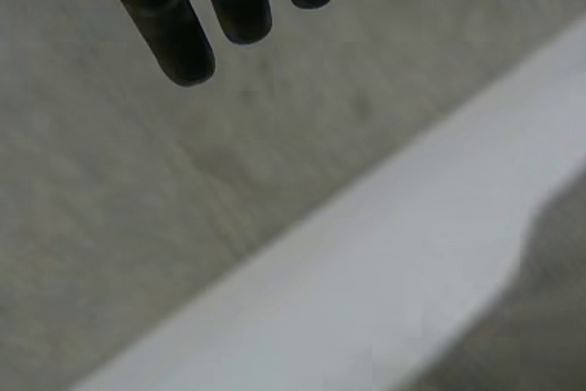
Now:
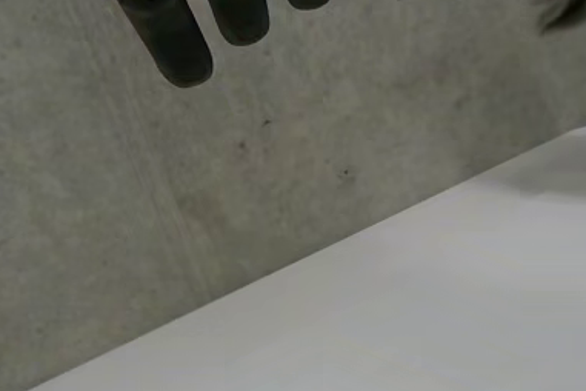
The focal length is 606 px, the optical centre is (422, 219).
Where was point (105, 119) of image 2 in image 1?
[100, 89]
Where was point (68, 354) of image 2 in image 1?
[122, 333]
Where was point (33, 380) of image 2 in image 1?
[94, 364]
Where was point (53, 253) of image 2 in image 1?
[82, 234]
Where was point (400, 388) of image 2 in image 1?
[447, 271]
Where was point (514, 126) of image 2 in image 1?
[526, 21]
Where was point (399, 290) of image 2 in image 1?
[433, 192]
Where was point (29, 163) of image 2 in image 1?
[37, 148]
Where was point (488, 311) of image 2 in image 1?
[528, 182]
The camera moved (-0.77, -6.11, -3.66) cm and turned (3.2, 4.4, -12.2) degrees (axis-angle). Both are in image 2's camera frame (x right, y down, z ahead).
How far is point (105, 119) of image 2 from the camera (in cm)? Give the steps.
In image 1: (100, 89)
Lens distortion: small
Corrected for the turn = (100, 89) rotated by (-3.2, -4.4, 12.2) degrees = (76, 47)
Shift in y = 47 - 119 = -72 px
Pixels from centre = 47 - 219 = -172 px
Depth = (focal length * move down - pixels from centre * move ahead) / shift = (606 * (-6.11) - (-172) * (-3.66)) / (-72) = (-3702.66 - 629.52) / (-72) = -4332.18 / (-72) = 60.2 cm
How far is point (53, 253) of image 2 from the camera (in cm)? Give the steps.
In image 1: (82, 234)
Lens distortion: small
Corrected for the turn = (82, 234) rotated by (-3.2, -4.4, 12.2) degrees = (20, 188)
Shift in y = 188 - 253 = -65 px
Pixels from centre = 188 - 219 = -31 px
Depth = (focal length * move down - pixels from centre * move ahead) / shift = (606 * (-6.11) - (-31) * (-3.66)) / (-65) = (-3702.66 - 113.46) / (-65) = -3816.12 / (-65) = 58.7 cm
